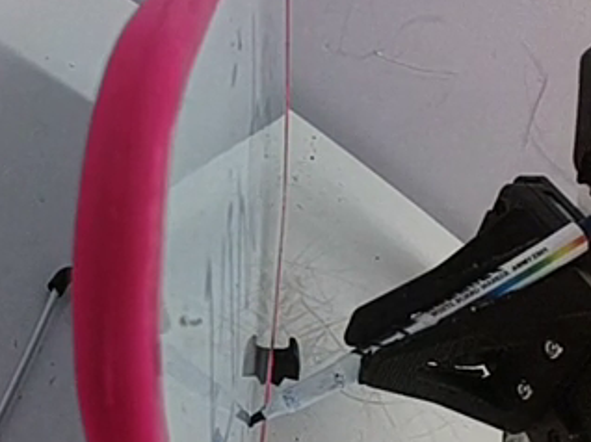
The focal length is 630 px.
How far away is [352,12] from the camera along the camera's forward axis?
70.2 cm

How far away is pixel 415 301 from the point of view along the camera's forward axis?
20.2 centimetres

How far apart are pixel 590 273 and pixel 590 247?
1.4 cm

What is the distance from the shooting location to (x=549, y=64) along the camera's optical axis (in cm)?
67.2

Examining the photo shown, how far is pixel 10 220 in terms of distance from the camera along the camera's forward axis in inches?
15.13

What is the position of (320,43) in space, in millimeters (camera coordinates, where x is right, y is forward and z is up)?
(33, 726, 207)

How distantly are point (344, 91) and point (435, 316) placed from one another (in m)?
0.58

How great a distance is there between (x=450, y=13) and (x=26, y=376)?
57.8 cm

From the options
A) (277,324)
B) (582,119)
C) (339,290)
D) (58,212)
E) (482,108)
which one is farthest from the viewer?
(482,108)

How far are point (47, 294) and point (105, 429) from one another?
0.34 metres

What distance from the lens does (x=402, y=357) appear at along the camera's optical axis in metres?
0.20

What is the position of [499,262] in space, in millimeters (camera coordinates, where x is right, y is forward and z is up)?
(69, 207, -14)

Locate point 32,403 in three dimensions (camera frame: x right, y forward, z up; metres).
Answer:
(-0.138, 0.307, -0.099)

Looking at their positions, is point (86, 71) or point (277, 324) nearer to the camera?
point (277, 324)

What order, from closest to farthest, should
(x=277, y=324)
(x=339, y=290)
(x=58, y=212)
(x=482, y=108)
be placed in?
(x=58, y=212)
(x=277, y=324)
(x=339, y=290)
(x=482, y=108)

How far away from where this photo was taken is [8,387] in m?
0.30

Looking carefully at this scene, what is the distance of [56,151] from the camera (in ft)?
1.50

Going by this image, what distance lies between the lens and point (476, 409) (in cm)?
21.3

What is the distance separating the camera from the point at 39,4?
23.40 inches

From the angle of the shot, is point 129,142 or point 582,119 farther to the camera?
point 582,119

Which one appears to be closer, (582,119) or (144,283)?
(144,283)

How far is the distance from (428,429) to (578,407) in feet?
0.96

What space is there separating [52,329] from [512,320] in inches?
10.32
